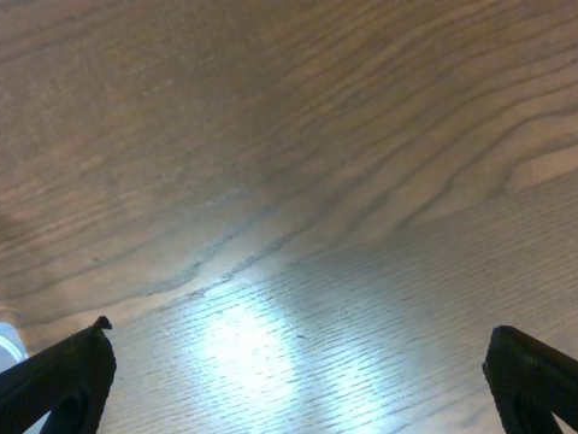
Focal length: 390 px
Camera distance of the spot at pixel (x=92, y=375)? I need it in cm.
8.9 cm
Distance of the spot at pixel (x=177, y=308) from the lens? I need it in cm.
29.1 cm
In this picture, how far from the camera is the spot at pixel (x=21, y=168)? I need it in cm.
26.7 cm
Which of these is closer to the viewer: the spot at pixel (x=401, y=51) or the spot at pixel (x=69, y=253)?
The spot at pixel (x=401, y=51)
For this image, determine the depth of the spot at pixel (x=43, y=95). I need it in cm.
25.5 cm
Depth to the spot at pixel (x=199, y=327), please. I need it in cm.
29.4 cm
